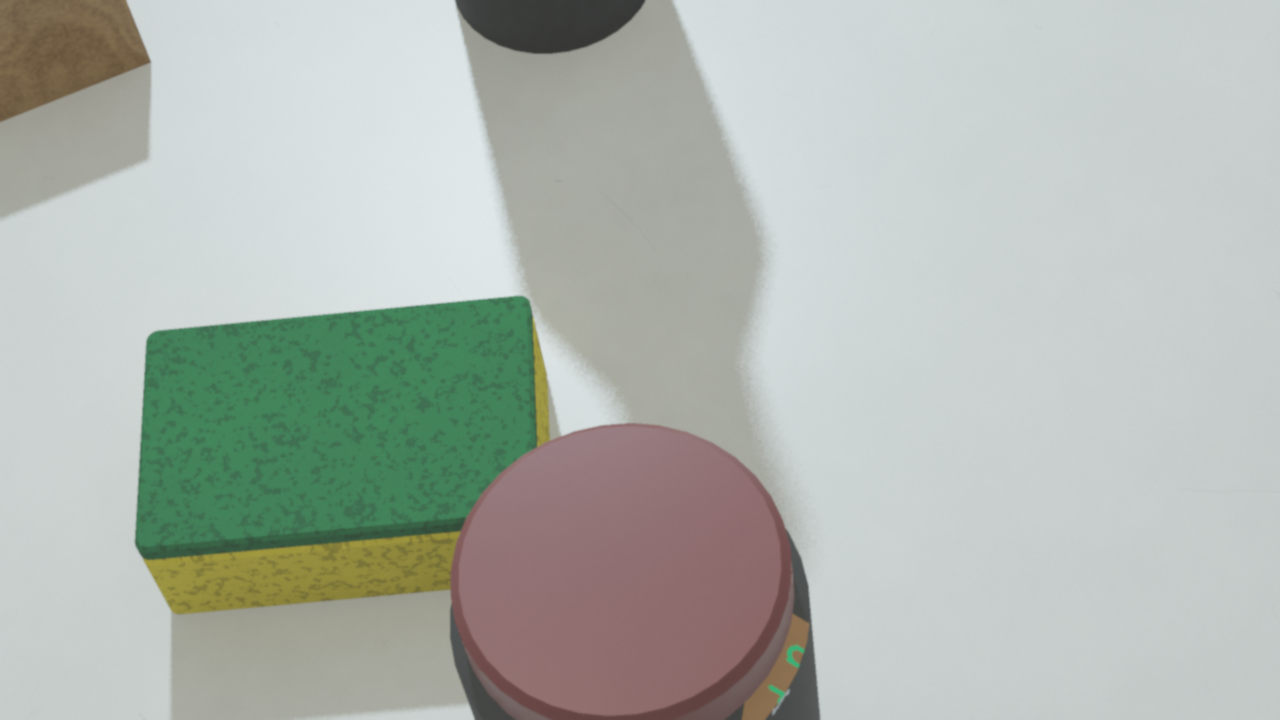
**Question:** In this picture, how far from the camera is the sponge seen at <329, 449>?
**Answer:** ~64.5 centimeters

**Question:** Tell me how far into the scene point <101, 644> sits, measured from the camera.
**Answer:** ~66.4 centimeters

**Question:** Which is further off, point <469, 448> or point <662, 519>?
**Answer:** point <469, 448>

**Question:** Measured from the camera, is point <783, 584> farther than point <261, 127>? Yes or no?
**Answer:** no

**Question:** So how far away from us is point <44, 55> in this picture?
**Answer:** ~74.4 centimeters

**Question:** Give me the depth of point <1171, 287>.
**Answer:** ~69.0 centimeters

